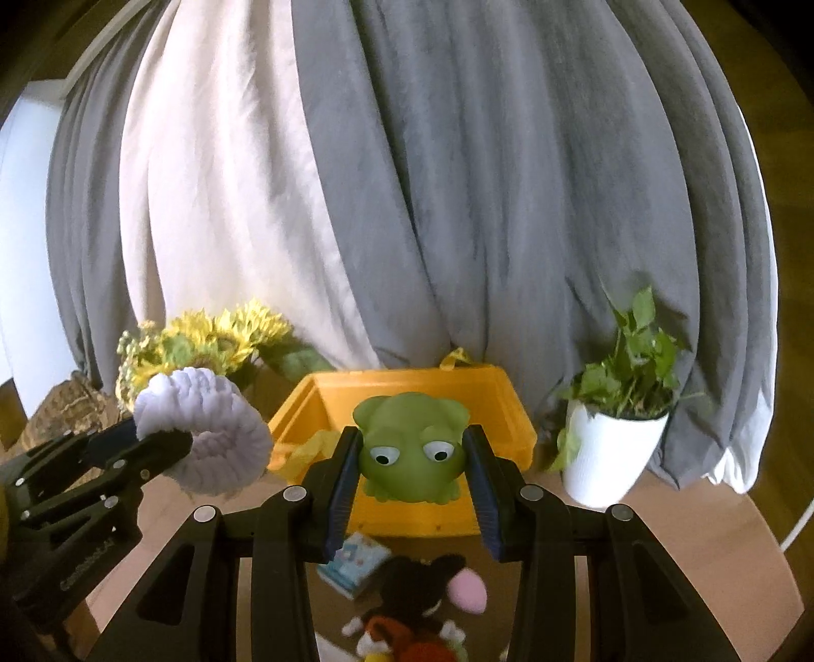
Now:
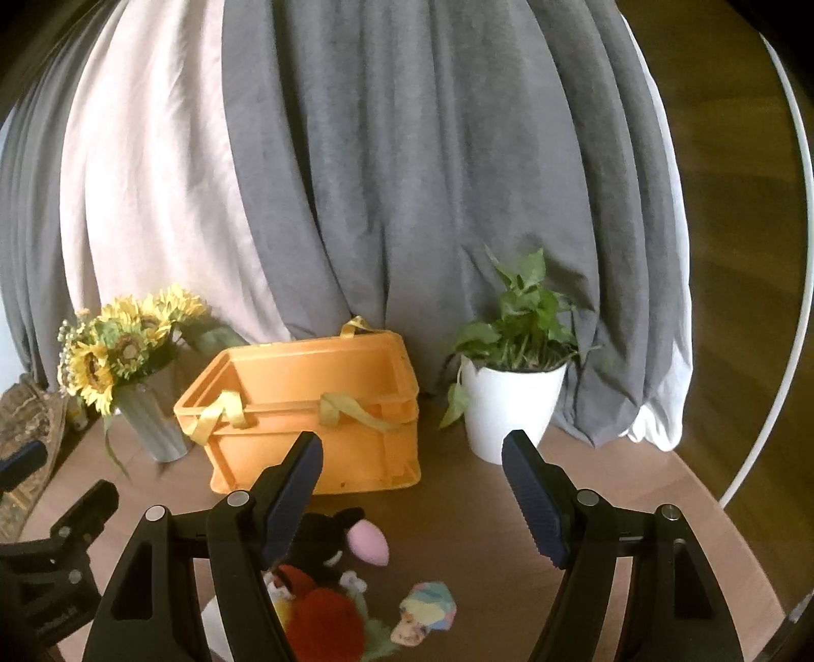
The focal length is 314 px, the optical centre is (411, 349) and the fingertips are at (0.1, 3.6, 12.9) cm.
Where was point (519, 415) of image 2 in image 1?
[617, 461]
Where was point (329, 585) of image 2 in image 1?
[431, 638]
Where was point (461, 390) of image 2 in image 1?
[571, 436]
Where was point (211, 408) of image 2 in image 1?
[304, 447]
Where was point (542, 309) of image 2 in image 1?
[659, 356]
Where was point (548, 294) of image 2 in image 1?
[665, 339]
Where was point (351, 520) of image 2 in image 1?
[453, 569]
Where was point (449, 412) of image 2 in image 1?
[559, 459]
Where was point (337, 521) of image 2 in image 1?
[436, 568]
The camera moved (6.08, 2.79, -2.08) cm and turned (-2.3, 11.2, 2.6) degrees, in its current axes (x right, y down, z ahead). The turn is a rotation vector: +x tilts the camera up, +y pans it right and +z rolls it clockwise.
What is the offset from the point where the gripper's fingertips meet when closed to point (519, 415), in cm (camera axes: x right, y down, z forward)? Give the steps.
Match in image 1: (617, 461)
Lens distortion: too large to triangulate
Depth by eye ≈ 35.4 cm
Right of the camera ≈ 12.9 cm
Down from the camera ≈ 7.8 cm
From the fingertips = (right, down, depth) − fingertips = (12.9, 7.8, 35.4) − (0.1, 3.6, 12.9) = (12.8, 4.2, 22.5) cm
Between the fingers? no
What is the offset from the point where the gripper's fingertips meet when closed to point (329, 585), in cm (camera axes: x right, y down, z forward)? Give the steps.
Match in image 1: (431, 638)
Lens distortion: too large to triangulate
Depth by eye ≈ 21.5 cm
Right of the camera ≈ -7.3 cm
Down from the camera ≈ 21.0 cm
From the fingertips = (right, down, depth) − fingertips = (-7.3, 21.0, 21.5) − (0.1, 3.6, 12.9) = (-7.4, 17.4, 8.6) cm
Between the fingers? no
